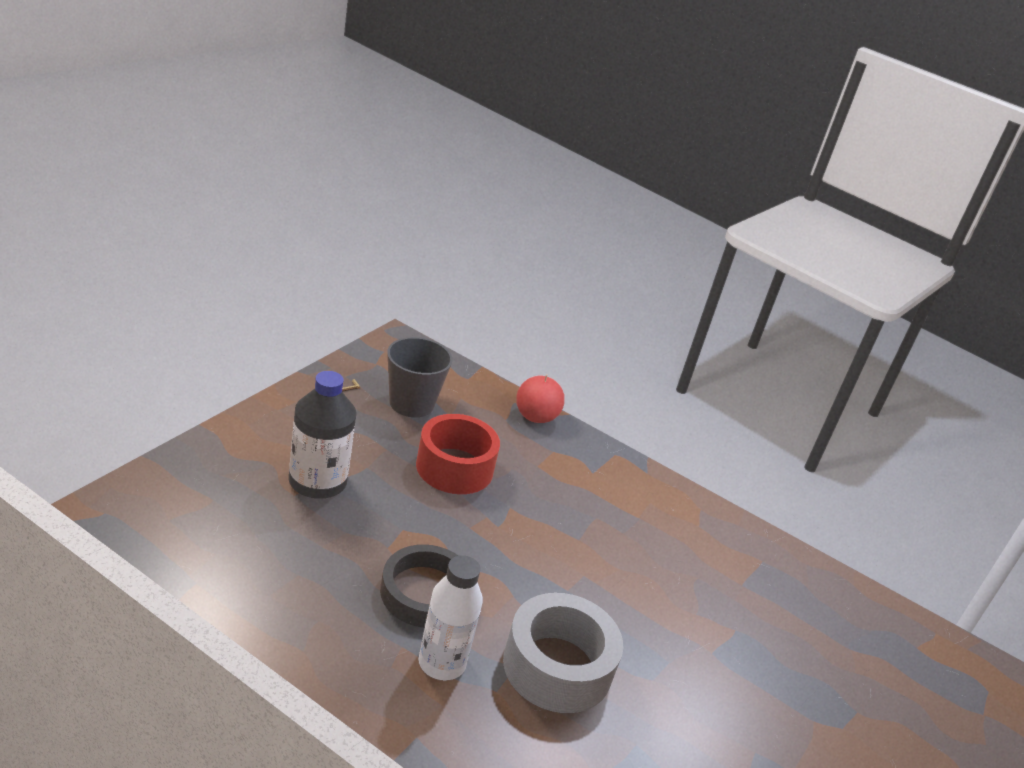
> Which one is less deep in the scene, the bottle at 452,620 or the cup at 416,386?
the bottle
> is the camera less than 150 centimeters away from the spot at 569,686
yep
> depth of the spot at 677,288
approximately 315.0 centimeters
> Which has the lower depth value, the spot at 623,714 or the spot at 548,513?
the spot at 623,714
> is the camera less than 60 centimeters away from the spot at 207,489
nope
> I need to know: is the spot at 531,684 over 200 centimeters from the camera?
nope
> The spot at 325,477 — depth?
approximately 117.8 centimeters
